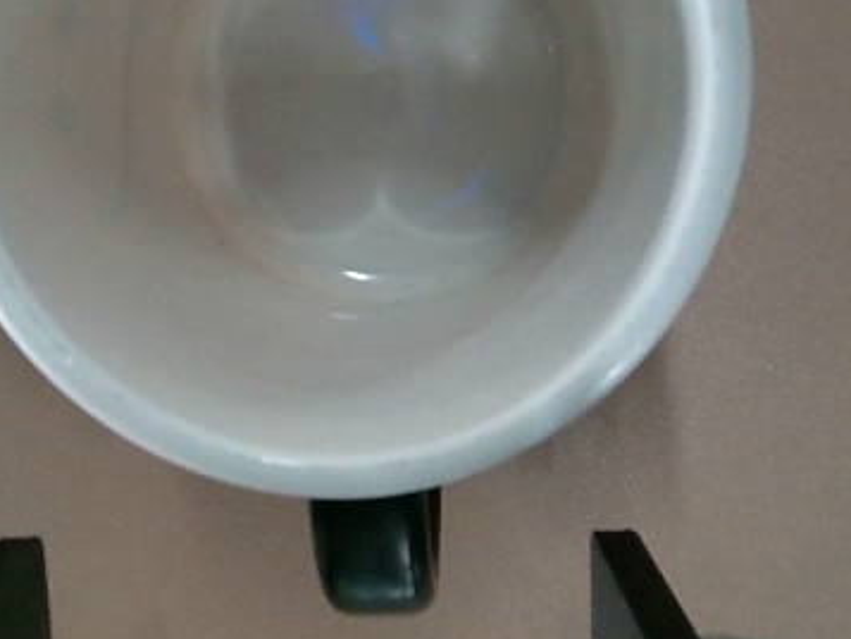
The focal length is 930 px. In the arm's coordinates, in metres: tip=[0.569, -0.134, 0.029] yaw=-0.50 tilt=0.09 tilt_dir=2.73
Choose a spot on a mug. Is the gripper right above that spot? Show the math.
Mug: at (337, 65)
Where the gripper would land: (345, 470)
Gap right in the picture: about 0.000 m
Gap up in the picture: about 0.085 m
Picture right, in the arm's axes = (cos(yaw), sin(yaw)) = (cos(-0.50), sin(-0.50)) = (0.878, -0.479)
Picture up, in the arm's axes = (-sin(yaw), cos(yaw)) = (0.479, 0.878)
Move = gap right * picture right + gap up * picture up = 0.000 * (0.878, -0.479) + 0.085 * (0.479, 0.878) = (0.041, 0.075) m
Goal = tip + move = (0.569, -0.134) + (0.041, 0.075) = (0.610, -0.059) m
Length of the move = sqrt(0.041^2 + 0.075^2) = 0.085 m
Lined up (within 0.02 m)? 0.085 >= 0.02, so no
